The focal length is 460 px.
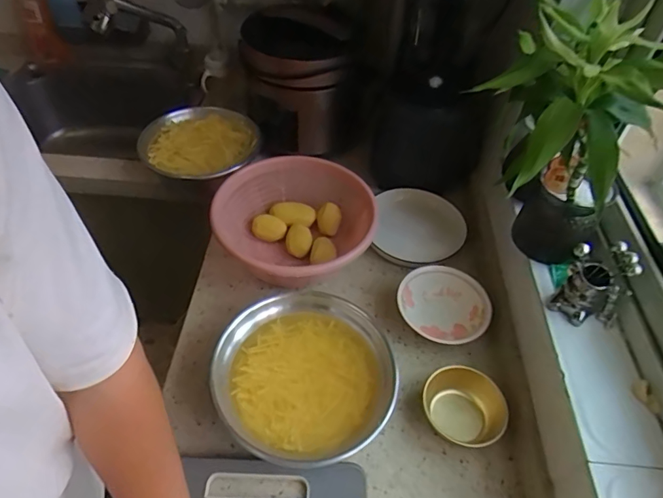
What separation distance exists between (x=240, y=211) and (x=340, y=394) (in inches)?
16.35

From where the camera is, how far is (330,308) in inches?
28.49

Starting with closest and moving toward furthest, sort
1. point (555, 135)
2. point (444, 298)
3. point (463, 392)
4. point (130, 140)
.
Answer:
point (555, 135) < point (463, 392) < point (444, 298) < point (130, 140)

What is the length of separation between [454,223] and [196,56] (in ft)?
2.572

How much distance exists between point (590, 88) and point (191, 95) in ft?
3.429

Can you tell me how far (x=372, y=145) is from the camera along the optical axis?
1183 millimetres

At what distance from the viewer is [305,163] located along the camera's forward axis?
878 millimetres

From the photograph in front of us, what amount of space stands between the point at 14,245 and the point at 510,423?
652 mm

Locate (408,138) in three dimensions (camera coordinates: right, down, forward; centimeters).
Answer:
(17.4, -25.2, 106.4)

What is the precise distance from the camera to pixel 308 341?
70.5 cm

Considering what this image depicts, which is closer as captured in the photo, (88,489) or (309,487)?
(88,489)

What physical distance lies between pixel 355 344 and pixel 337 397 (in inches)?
3.46

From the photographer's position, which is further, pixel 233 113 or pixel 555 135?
pixel 233 113

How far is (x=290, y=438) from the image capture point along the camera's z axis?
0.604 meters

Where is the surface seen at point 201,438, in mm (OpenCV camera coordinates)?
(-187, 271, 652)

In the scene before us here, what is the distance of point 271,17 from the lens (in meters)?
1.006

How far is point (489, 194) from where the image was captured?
977 mm

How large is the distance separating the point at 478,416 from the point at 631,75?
48.1cm

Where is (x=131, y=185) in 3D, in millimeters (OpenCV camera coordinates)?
(-441, -139, 997)

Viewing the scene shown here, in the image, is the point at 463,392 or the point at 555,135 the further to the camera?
the point at 463,392

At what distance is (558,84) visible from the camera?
0.531 metres

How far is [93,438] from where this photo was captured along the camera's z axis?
390 millimetres

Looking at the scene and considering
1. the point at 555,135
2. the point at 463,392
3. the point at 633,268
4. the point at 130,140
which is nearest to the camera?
the point at 555,135
